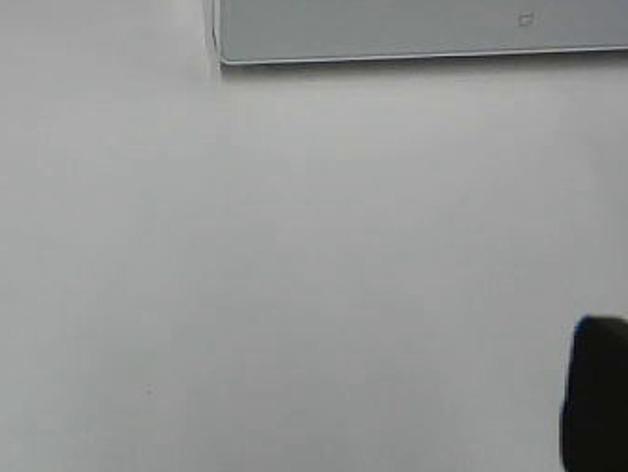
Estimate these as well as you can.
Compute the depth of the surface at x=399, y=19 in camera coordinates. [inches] 17.3 in
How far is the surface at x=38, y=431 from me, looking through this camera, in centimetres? 34.2 cm
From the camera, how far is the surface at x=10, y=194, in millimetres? 409 mm
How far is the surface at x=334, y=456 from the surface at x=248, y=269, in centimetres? 8.7 cm
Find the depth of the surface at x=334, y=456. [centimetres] 34.3 cm
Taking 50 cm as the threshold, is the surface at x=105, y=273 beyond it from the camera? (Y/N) N
